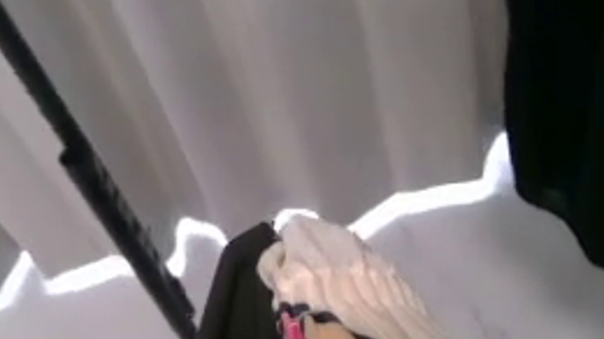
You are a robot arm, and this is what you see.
Input: which is deeper the spot at pixel (x=293, y=82) or the spot at pixel (x=461, y=203)
Output: The spot at pixel (x=461, y=203)
Input: which is deeper the spot at pixel (x=247, y=38) or the spot at pixel (x=73, y=203)
Output: The spot at pixel (x=73, y=203)
Input: Not the pixel distance, the real one: how far is the spot at pixel (x=247, y=38) from the spot at pixel (x=73, y=203)? Roughly is fine.
Output: Approximately 47 centimeters
Input: What's the distance to the spot at pixel (x=305, y=142) from the camera position? Roughly is fine.
Output: Approximately 133 centimeters
Input: How far from the camera would you say the spot at pixel (x=463, y=319) is? Roughly is fine.
Output: Approximately 128 centimeters
